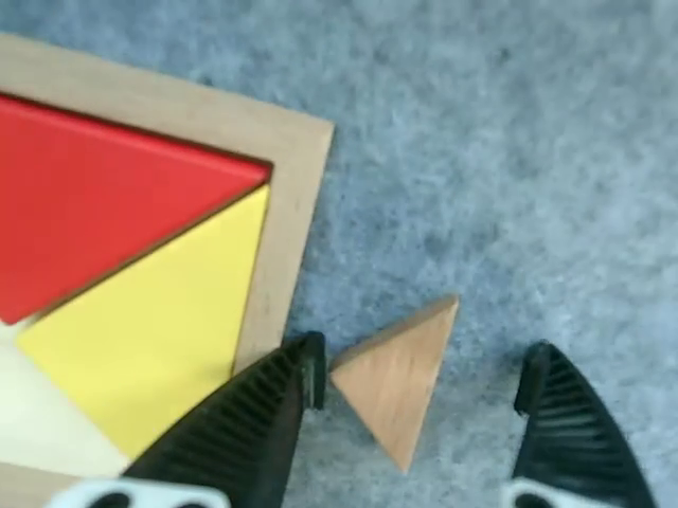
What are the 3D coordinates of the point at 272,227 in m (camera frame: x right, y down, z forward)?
(-0.016, -0.006, 0.098)

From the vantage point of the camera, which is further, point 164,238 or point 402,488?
point 402,488

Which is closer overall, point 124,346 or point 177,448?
point 177,448

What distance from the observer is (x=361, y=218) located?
10.6 cm

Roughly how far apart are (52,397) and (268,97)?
9.4 centimetres

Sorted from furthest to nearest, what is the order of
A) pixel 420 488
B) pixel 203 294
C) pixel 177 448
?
pixel 420 488 > pixel 203 294 > pixel 177 448

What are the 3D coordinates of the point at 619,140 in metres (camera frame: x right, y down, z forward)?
(0.055, -0.023, 0.098)

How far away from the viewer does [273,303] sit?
10.4 centimetres

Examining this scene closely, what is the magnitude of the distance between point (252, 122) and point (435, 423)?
0.087 metres

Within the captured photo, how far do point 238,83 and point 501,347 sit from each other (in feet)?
0.277

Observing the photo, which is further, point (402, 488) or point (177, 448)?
point (402, 488)

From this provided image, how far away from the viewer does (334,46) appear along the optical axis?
3.69 inches

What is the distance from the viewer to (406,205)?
0.105 metres

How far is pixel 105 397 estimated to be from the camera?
0.112 meters

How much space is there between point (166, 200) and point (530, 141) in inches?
2.94

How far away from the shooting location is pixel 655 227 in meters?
0.105

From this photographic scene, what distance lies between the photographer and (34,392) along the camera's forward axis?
0.122 meters

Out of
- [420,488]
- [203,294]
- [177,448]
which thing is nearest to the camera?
[177,448]

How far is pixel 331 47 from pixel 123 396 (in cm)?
9.0

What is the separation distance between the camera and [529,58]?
0.093 metres

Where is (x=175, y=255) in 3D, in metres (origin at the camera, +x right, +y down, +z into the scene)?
(-0.037, 0.000, 0.099)

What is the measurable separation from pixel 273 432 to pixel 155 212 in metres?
0.049

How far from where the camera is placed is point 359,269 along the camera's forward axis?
11.0 centimetres
